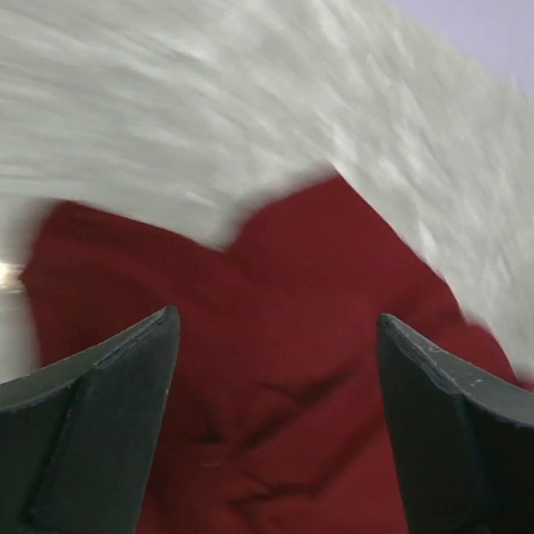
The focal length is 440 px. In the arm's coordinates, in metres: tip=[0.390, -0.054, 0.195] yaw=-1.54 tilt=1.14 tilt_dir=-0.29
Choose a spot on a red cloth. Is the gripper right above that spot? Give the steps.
Red cloth: pixel (274, 442)
Spot straight below the gripper: (137, 328)
Gap right in the image ~ 0.111 m
Gap up in the image ~ -0.088 m
Image right, in the arm's axes = (cos(yaw), sin(yaw)) = (cos(-1.54), sin(-1.54)) = (0.031, -1.000)
Image up, in the arm's axes = (-sin(yaw), cos(yaw)) = (1.000, 0.031)
Move = gap right * image right + gap up * image up = 0.111 * (0.031, -1.000) + (-0.088) * (1.000, 0.031) = (-0.085, -0.114) m
Goal = tip + move = (0.390, -0.054) + (-0.085, -0.114) = (0.305, -0.168) m
Length of the move = sqrt((-0.085)**2 + (-0.114)**2) = 0.142 m
Lined up (within 0.02 m)? 0.142 >= 0.02, so no
